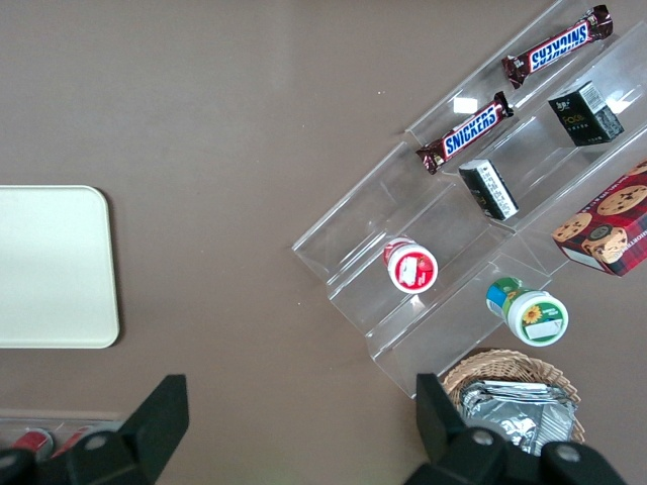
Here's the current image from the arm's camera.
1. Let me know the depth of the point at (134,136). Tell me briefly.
Roughly 59.7 centimetres.
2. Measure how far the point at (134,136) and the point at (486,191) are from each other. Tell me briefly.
~49.7 centimetres
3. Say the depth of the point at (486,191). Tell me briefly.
43.6 centimetres, roughly.
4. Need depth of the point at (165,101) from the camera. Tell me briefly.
I'd estimate 58.8 centimetres.
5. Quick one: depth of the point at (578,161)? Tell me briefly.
Somewhere near 56.3 centimetres.
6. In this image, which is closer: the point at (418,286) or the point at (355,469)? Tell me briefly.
The point at (418,286) is the nearer one.
